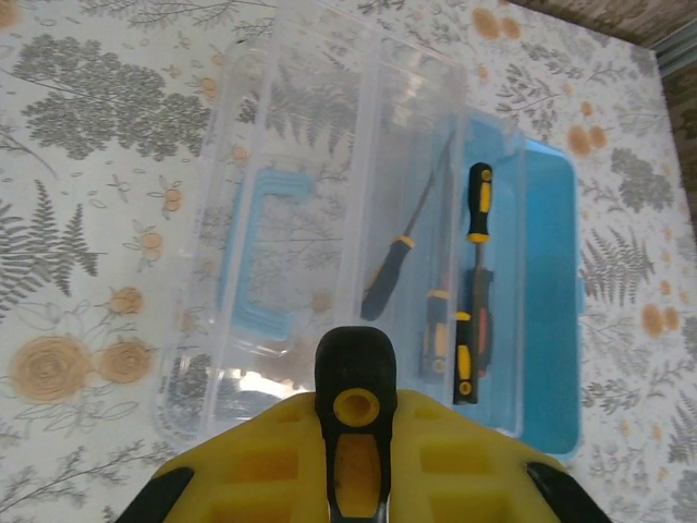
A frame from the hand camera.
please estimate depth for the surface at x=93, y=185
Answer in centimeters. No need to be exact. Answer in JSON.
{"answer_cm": 29}

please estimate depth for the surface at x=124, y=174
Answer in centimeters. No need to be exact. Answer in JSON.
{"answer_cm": 30}

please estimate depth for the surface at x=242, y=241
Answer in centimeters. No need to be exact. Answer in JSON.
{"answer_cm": 32}

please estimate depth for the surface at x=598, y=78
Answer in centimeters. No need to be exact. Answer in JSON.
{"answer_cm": 56}

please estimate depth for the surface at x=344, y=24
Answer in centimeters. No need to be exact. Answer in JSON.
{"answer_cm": 40}

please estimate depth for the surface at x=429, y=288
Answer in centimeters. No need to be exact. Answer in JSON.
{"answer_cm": 29}

